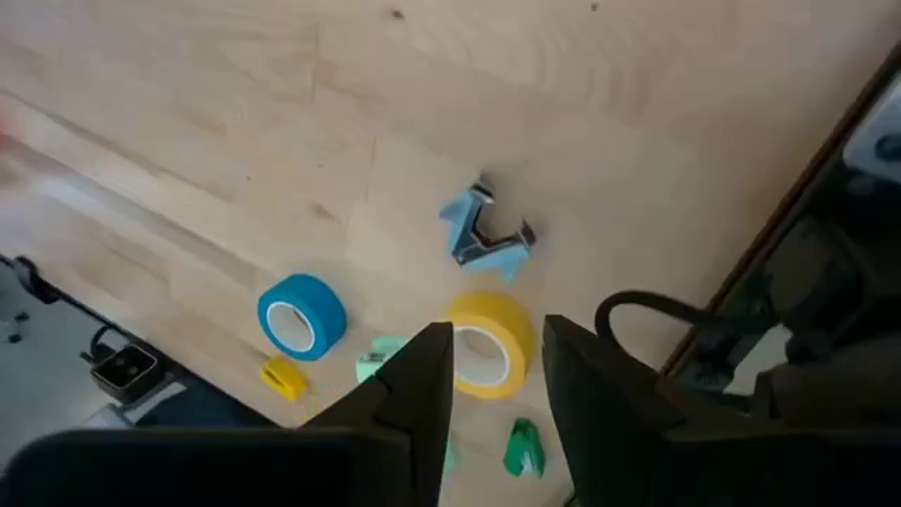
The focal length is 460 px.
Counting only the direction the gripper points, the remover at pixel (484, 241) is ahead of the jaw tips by 13.0 centimetres.
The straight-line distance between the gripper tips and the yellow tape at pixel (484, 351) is 18.6 centimetres.
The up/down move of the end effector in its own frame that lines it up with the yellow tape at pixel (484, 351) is 10.3 centimetres down.
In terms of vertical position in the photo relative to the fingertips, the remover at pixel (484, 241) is further up.
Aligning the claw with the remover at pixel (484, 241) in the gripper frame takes 0.7 centimetres right and 2.1 centimetres down.
